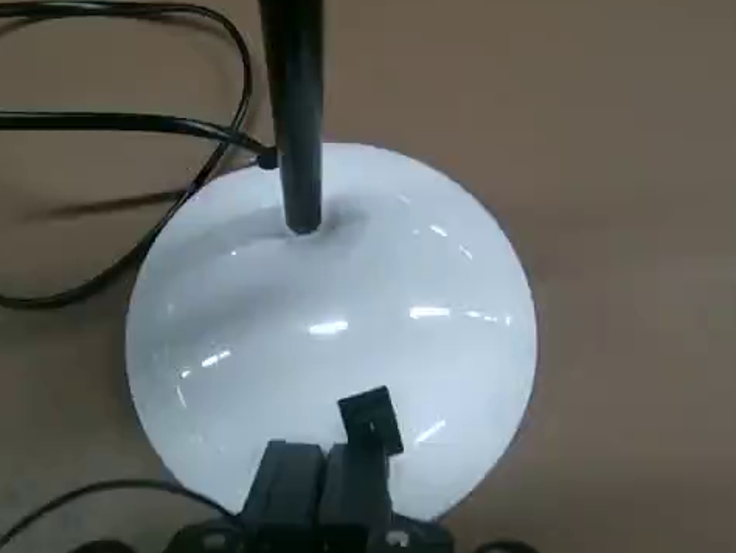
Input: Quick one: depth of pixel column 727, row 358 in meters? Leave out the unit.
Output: 0.218
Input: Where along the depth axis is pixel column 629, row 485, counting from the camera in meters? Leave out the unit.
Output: 0.202
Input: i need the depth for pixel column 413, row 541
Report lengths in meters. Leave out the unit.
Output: 0.104
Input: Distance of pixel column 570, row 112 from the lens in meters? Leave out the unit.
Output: 0.248
